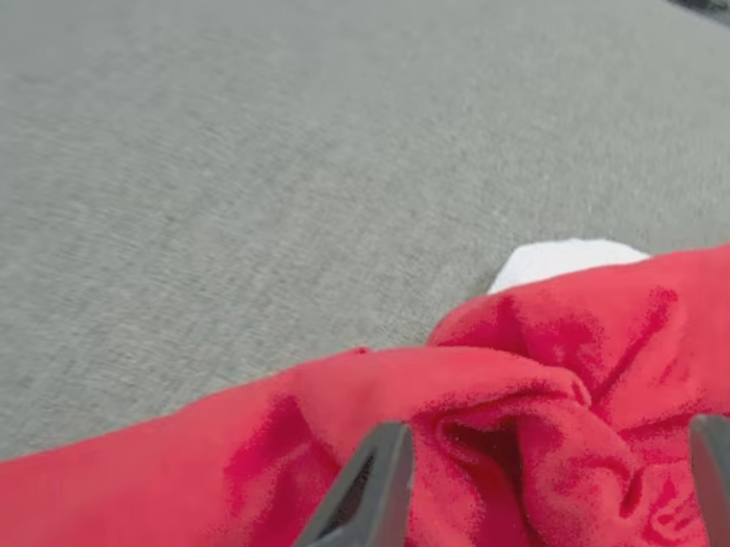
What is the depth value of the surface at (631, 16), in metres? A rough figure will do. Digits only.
0.36
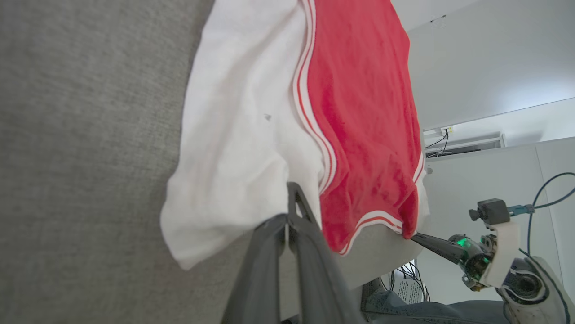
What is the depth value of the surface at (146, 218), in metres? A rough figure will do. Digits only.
0.09
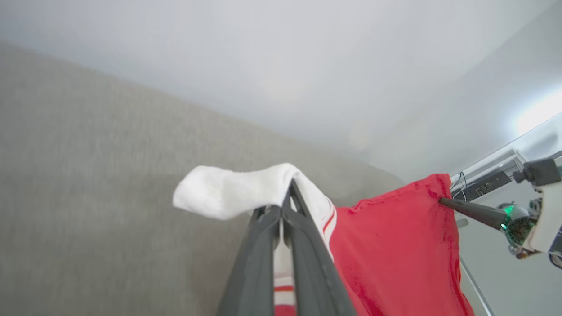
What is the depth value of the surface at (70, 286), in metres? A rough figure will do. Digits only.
0.13
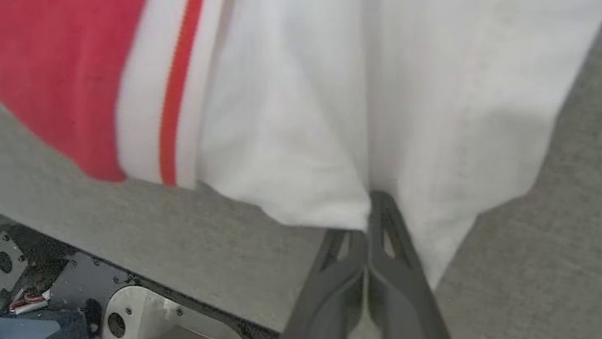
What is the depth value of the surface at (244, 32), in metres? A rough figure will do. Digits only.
0.10
